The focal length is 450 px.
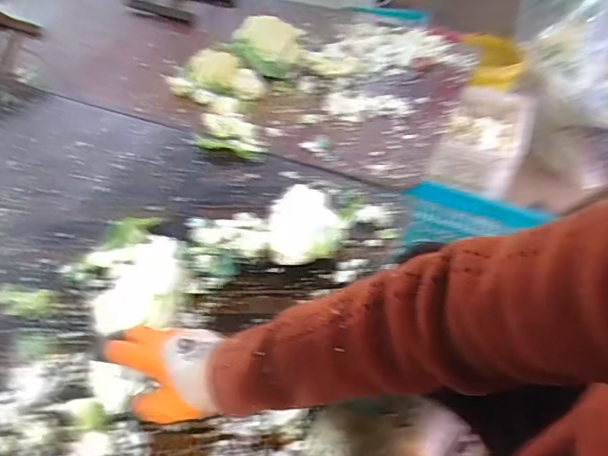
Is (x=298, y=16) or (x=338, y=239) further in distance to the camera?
(x=298, y=16)

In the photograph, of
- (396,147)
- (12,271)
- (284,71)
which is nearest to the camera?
(12,271)

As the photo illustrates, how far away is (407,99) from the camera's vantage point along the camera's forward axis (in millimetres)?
1079

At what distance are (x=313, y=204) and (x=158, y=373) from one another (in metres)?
0.357

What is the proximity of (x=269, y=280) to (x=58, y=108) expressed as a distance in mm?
744

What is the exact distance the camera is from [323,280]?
2.230ft

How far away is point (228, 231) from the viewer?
74.5cm

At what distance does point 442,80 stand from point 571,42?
54.2cm

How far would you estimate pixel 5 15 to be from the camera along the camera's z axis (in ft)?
4.356

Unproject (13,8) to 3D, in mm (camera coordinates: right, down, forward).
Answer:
(-868, -655, 1357)

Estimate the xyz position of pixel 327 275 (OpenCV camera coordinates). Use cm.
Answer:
(3.5, 7.1, 68.5)

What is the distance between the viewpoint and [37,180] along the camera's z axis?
0.846 m

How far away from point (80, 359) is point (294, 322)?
0.327 m

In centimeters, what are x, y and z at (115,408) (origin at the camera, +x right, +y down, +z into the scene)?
(-20.6, 19.8, 49.8)

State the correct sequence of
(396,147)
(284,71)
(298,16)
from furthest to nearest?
(298,16)
(284,71)
(396,147)

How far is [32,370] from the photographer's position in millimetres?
563

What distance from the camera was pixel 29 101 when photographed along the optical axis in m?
1.080

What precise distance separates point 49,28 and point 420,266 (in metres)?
1.436

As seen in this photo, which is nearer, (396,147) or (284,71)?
(396,147)

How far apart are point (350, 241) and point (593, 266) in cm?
50.1

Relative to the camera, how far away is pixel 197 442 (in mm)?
512

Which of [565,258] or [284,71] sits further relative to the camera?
[284,71]

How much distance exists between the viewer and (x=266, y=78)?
43.48 inches
